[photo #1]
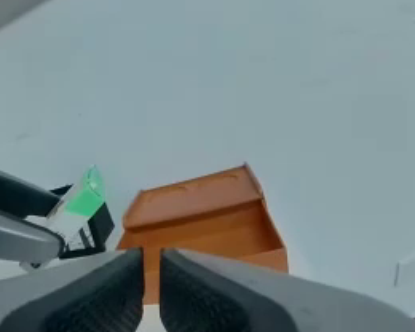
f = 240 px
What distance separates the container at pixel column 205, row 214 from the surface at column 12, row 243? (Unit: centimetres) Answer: 30.7cm.
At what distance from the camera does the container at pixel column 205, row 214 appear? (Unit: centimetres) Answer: 41.7cm.
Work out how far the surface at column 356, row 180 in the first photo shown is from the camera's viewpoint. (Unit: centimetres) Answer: 58.6cm.
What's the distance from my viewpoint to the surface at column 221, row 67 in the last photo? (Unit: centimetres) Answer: 49.2cm.
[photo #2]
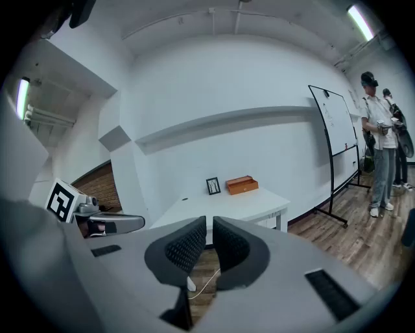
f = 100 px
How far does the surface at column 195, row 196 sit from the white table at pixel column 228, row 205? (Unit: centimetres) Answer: 47.3cm.
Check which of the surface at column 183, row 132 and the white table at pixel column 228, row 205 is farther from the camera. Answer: The surface at column 183, row 132.
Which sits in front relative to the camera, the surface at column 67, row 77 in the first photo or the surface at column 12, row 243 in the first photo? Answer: The surface at column 12, row 243 in the first photo.
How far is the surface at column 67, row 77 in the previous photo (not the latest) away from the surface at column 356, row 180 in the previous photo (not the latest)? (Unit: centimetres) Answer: 74.2cm.
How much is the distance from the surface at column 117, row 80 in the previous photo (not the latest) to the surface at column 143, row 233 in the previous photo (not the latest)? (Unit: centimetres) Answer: 32.9cm.
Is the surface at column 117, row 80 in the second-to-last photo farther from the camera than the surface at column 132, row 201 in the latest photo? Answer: No.
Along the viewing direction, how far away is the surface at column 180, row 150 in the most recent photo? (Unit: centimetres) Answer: 110.1cm.
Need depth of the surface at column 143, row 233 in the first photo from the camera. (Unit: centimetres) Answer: 42.2cm.
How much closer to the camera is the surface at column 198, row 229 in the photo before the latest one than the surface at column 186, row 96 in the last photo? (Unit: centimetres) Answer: 49.7cm.
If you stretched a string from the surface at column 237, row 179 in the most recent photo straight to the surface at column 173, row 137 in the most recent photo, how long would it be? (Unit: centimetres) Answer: 87.6cm.
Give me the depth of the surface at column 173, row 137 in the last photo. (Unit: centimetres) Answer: 110.0cm.
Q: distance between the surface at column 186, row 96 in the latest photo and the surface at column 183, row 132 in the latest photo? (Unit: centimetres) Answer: 40.3cm.
